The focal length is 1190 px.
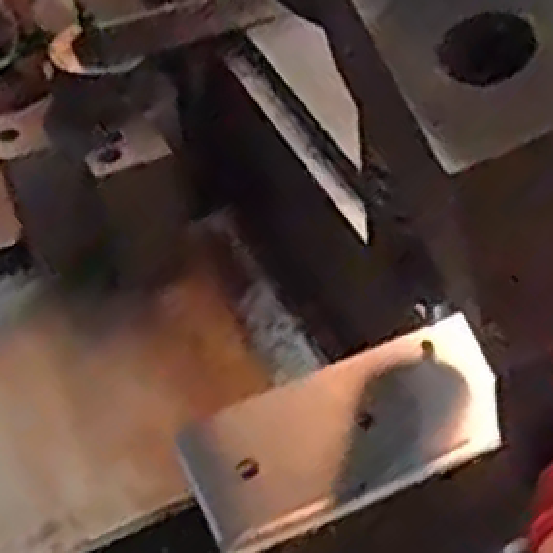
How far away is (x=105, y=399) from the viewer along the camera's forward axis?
442 mm

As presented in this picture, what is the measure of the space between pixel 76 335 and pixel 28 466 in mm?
60

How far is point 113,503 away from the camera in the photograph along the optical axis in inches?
16.08

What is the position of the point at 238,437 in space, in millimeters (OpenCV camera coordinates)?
(-10, 43, 318)

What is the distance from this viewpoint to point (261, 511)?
0.302m

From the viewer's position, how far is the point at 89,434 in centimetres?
43.3

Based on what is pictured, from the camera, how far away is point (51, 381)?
1.488 feet

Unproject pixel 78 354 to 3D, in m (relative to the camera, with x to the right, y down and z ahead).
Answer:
(-0.076, 0.030, 0.460)

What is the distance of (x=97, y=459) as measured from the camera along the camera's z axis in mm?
425

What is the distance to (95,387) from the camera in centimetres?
44.7

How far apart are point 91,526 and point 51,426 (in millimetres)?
52

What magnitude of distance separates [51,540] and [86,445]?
0.137 feet

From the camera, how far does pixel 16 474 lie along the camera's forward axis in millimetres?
426

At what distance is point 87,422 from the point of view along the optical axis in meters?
0.438

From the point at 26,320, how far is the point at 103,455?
7.8 centimetres

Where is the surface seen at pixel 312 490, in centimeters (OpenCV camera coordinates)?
(0.9, 5.5, 30.4)
